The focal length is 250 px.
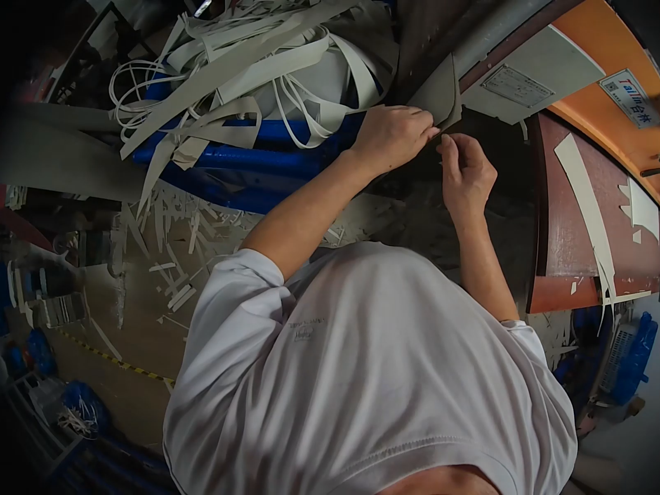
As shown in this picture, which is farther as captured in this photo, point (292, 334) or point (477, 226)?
point (477, 226)

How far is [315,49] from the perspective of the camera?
0.282 m

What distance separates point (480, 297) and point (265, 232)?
319 mm

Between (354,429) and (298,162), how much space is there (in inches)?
15.21

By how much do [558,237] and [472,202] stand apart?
1.119ft

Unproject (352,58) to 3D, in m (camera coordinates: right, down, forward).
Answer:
(0.026, -0.311, 0.331)

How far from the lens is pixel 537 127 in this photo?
40.0 cm

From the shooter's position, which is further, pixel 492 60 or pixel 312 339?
pixel 492 60

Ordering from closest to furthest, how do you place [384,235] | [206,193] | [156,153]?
[156,153]
[206,193]
[384,235]

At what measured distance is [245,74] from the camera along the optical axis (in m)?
0.288

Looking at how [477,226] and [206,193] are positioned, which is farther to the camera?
[206,193]

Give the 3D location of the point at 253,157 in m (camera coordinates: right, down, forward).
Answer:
(-0.132, -0.150, 0.394)

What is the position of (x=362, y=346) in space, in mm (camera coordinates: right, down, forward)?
(24, 78, 188)

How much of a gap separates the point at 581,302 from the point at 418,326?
65.0cm

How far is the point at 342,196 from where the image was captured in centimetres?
31.1

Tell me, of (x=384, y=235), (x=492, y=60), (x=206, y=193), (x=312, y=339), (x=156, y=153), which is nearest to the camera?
(x=312, y=339)

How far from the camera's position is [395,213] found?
1.362m

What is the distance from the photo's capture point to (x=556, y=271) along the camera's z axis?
0.395 meters

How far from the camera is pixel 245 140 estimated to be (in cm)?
41.3

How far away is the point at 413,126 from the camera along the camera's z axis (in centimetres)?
26.7

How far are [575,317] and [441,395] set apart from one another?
235.8 cm

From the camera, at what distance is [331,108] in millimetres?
400

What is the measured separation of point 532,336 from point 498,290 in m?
0.093
